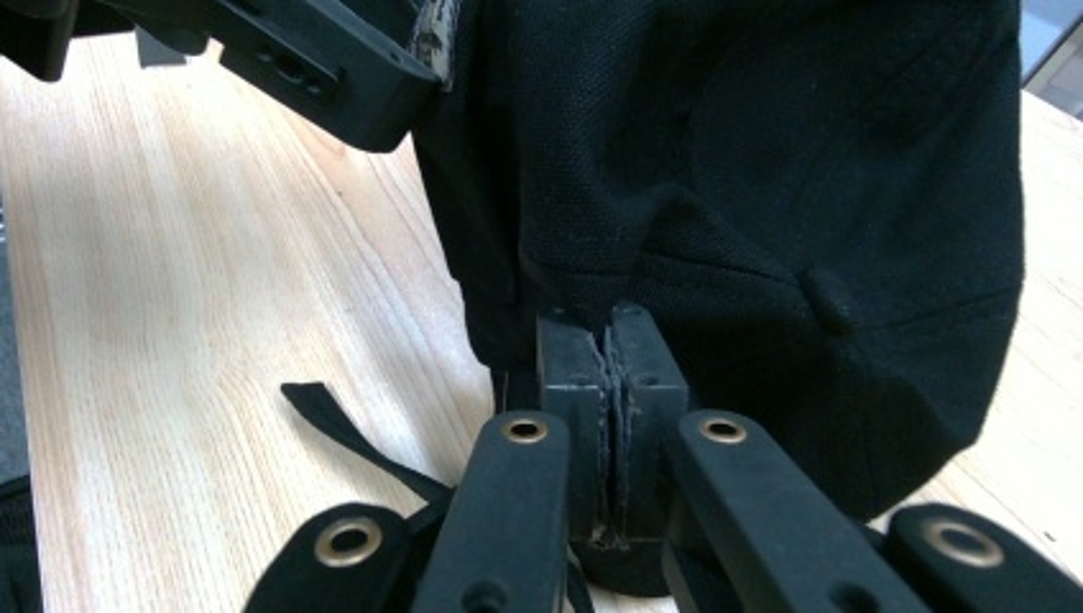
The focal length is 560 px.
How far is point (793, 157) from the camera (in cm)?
12.6
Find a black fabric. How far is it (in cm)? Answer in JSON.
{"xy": [731, 162], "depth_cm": 12.7}
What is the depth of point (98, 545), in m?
0.15
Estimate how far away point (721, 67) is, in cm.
12.1
